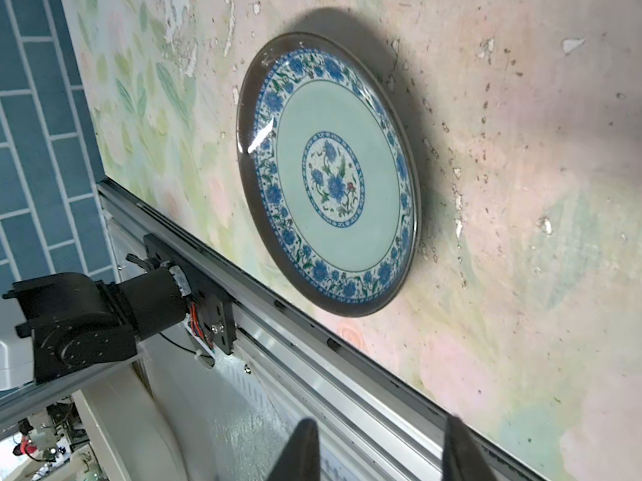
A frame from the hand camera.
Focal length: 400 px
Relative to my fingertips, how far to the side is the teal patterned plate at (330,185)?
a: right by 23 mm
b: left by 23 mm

b

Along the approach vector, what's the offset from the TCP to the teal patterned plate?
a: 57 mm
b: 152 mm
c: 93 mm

b

